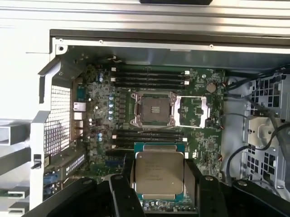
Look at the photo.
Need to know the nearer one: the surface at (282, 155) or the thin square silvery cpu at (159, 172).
thin square silvery cpu at (159, 172)
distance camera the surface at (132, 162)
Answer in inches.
5.6
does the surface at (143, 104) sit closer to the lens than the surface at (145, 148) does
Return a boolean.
false
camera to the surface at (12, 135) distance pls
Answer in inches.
14.3
